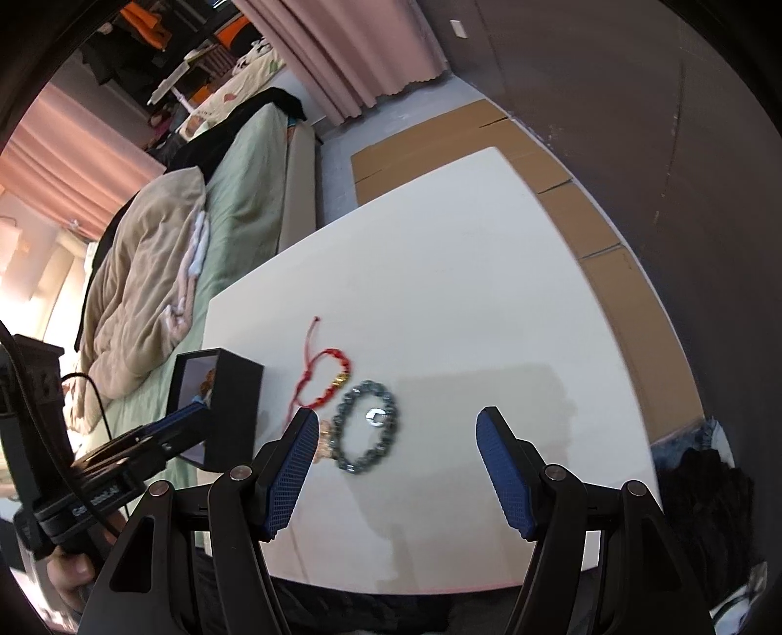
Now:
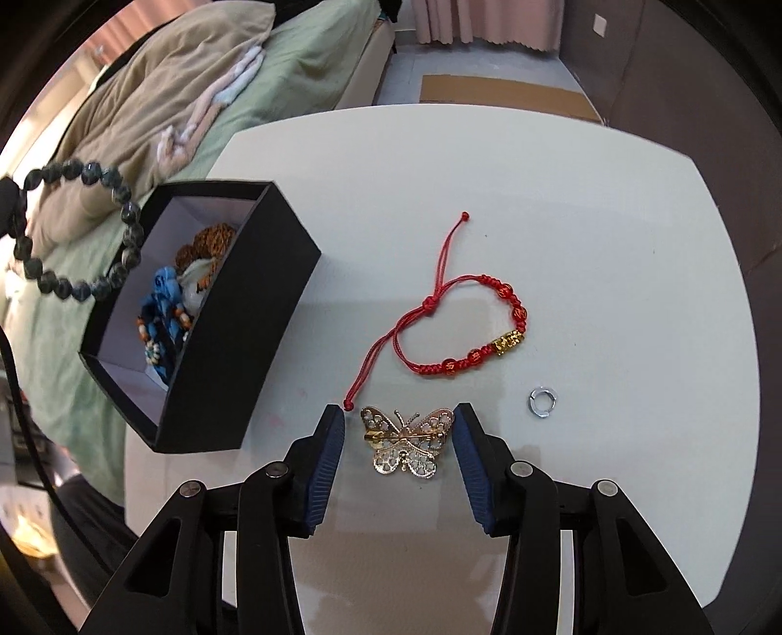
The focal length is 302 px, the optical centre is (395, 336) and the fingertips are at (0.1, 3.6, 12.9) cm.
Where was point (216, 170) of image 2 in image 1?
[207, 330]
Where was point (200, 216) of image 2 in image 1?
[205, 364]
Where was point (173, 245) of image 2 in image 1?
[197, 383]
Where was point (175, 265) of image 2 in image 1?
[201, 393]
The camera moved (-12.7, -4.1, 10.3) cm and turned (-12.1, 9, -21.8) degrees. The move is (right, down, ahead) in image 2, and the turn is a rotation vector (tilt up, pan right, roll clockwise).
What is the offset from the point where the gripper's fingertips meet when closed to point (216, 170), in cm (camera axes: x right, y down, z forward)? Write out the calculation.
Same point in image 1: (207, 330)
Lens distortion: large, but it mostly cancels out here
With the camera's turn undone = (207, 330) rotated by (12.1, -9, 21.8) degrees = (153, 168)
Shift in x = 153 - 216 = -63 px
Pixels from centre = 153 - 395 = -242 px
Depth = (focal length · move right - pixels from centre · move ahead) / shift = (302 · (-12.7) - (-242) · 10.3) / (-63) = (-3835.4 - (-2492.6)) / (-63) = -1342.8 / (-63) = 21.3 cm
Right of the camera ≈ -16.6 cm
Down from the camera ≈ -15.4 cm
Offset = (right, down, depth) - fingertips = (-16.6, -15.4, 21.3) - (0.1, 3.6, 12.9) = (-16.7, -19.0, 8.4) cm
Between the fingers? no
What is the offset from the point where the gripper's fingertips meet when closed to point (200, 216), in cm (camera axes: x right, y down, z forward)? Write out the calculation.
Same point in image 1: (205, 364)
Lens distortion: too large to triangulate
Depth by eye ≈ 15.3 cm
Right of the camera ≈ -12.6 cm
Down from the camera ≈ -7.7 cm
Offset = (right, down, depth) - fingertips = (-12.6, -7.7, 15.3) - (0.1, 3.6, 12.9) = (-12.7, -11.3, 2.4) cm
Between the fingers? no
